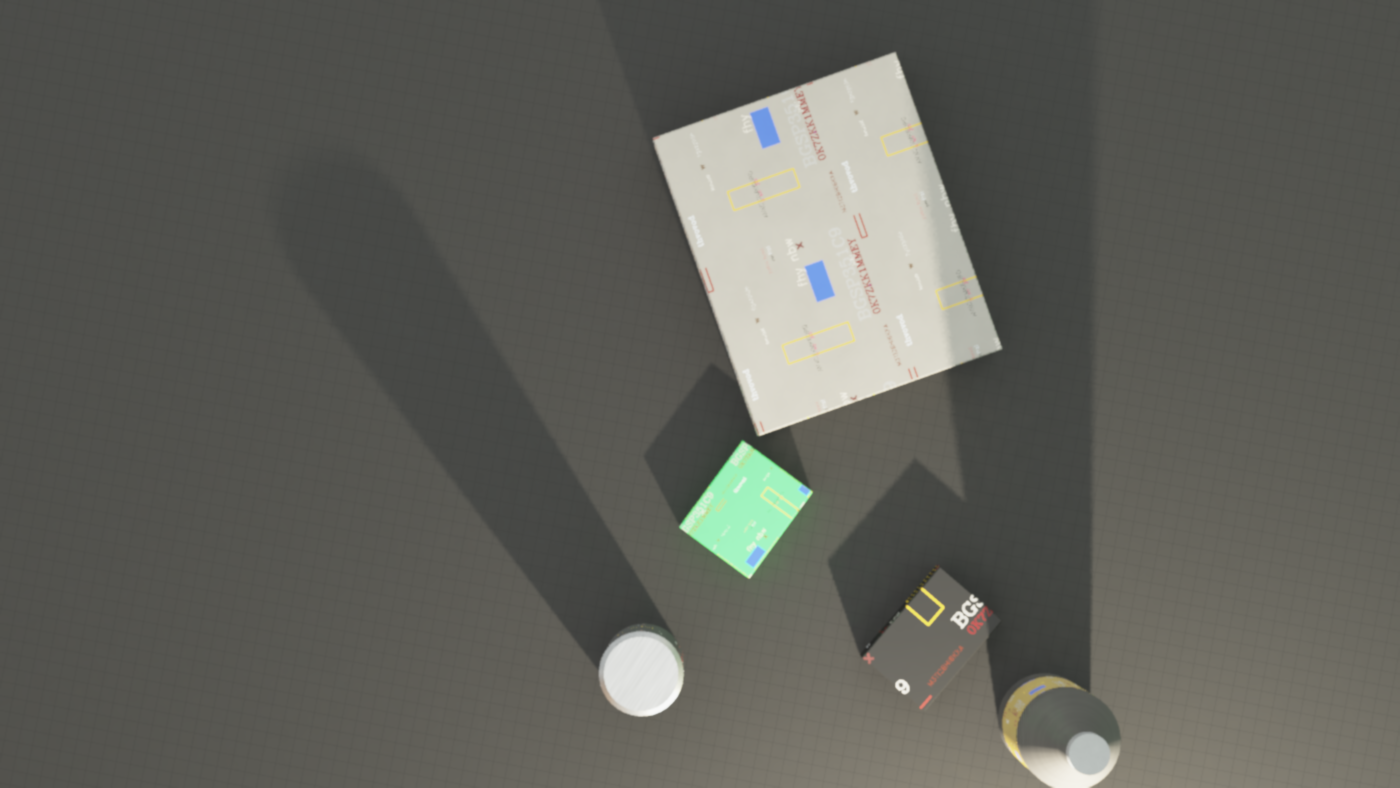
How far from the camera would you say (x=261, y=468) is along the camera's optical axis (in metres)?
2.581

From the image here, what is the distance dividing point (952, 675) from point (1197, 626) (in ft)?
0.691

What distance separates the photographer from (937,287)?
252.1 cm

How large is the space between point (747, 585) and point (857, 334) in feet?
0.755

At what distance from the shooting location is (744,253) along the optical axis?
2522 millimetres

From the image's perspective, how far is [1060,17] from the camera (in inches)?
101.88

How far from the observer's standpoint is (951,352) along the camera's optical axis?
2.520m

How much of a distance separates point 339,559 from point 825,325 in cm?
44.4

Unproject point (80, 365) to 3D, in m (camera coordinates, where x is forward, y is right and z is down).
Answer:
(2.583, -0.509, -0.023)

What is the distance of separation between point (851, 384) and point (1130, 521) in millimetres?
264

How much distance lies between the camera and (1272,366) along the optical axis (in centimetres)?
258.2

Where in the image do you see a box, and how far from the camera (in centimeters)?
(826, 243), 252.2 centimeters

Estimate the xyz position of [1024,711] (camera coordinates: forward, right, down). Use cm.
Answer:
(241.8, 24.9, 24.4)

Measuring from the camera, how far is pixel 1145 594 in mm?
2578

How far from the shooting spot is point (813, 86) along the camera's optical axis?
2.524 metres
